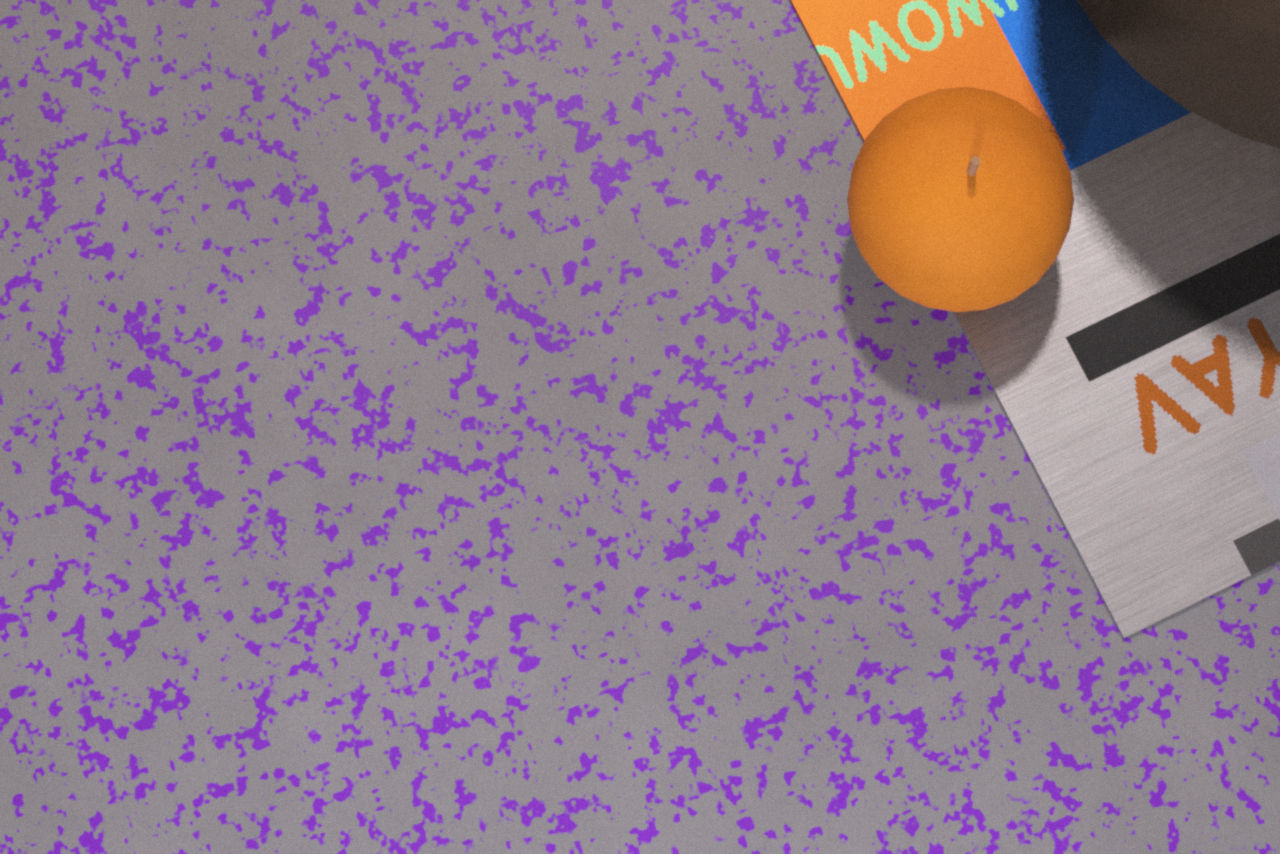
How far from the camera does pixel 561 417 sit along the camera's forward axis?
825mm

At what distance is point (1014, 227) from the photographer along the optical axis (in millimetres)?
778

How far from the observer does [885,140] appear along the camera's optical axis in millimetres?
789

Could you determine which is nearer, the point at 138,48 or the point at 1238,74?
the point at 1238,74

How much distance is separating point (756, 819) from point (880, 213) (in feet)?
0.561

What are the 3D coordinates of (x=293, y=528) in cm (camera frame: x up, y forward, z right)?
(-2.9, 81.9, -9.8)

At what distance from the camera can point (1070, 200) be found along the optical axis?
2.604ft

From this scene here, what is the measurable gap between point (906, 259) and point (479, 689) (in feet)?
0.554

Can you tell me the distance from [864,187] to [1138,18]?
0.093 metres

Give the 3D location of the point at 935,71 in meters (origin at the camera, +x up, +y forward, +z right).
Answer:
(0.103, 0.842, 0.086)

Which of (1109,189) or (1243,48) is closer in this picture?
(1243,48)

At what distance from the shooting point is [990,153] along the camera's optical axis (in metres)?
0.778

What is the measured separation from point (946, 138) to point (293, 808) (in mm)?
258

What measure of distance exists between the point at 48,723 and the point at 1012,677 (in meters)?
0.270

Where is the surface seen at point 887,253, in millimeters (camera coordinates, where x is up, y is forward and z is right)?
(47, 789, 67)

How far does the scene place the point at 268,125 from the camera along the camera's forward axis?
84.1 cm

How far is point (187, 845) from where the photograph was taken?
2.632 feet

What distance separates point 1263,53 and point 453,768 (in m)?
0.294

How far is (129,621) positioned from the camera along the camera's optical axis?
0.814m

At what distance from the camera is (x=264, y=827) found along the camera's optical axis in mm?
803
